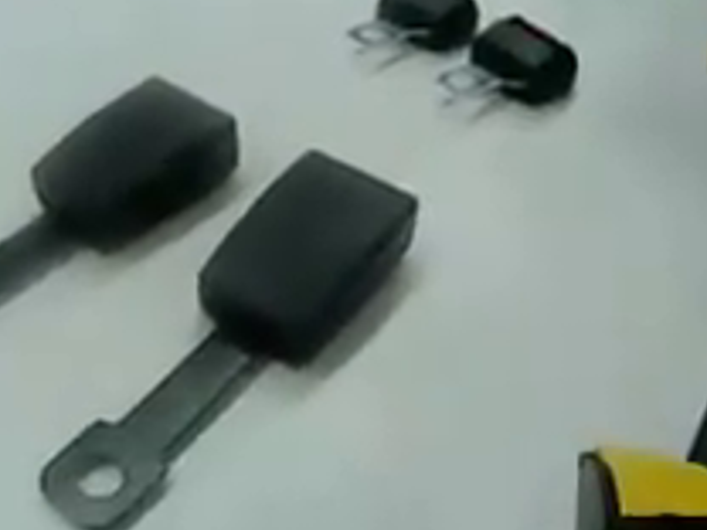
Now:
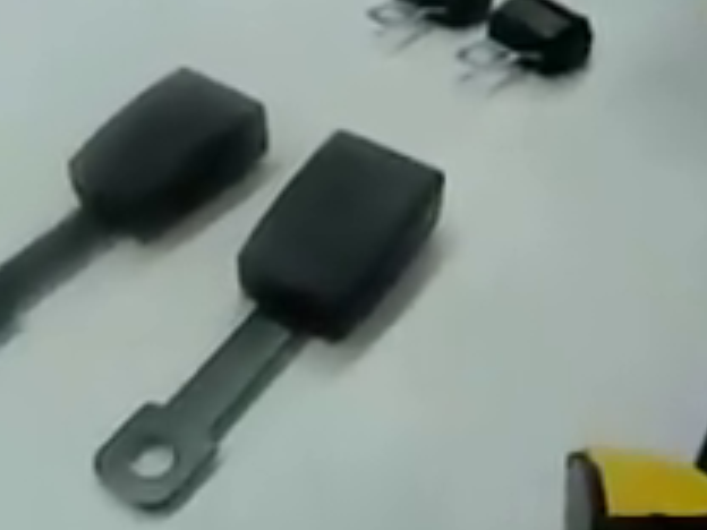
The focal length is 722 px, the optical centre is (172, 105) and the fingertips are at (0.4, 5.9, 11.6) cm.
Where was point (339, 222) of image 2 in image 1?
[305, 244]
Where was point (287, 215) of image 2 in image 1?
[252, 234]
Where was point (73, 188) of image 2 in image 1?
[35, 195]
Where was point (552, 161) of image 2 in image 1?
[530, 192]
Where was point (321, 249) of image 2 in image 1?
[285, 271]
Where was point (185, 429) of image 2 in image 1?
[136, 449]
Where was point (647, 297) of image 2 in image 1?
[622, 334]
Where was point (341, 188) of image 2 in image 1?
[310, 209]
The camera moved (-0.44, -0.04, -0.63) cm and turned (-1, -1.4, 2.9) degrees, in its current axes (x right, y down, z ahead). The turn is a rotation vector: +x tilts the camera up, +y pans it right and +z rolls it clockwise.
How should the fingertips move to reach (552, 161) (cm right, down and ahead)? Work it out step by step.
In image 1: (530, 192)
Lens distortion: too large to triangulate
Depth ~ 29.5 cm
Right of the camera ~ 17.2 cm
Down from the camera ~ 2.5 cm
Offset = (right, down, depth) - fingertips = (17.2, 2.5, 29.5) - (0.4, 5.9, 11.6) = (16.8, -3.4, 17.9) cm
Between the fingers? no
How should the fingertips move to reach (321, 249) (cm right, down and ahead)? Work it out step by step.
In image 1: (285, 271)
Lens distortion: small
Corrected for the turn = (285, 271) rotated by (1, 1.4, -2.9) degrees = (311, 252)
Disparity in x = 311 - 321 = -10 px
Pixels from centre = 311 - 172 = 139 px
Depth = (focal length * move right - pixels from centre * move ahead) / disparity = (722 * (-0.44) - 139 * (-0.63)) / (-10) = (-317.68 - (-87.57)) / (-10) = -230.11 / (-10) = 23.0 cm
Right of the camera ~ 4.9 cm
Down from the camera ~ 4.7 cm
Offset = (right, down, depth) - fingertips = (4.9, 4.7, 23.0) - (0.4, 5.9, 11.6) = (4.5, -1.2, 11.4) cm
Between the fingers? no
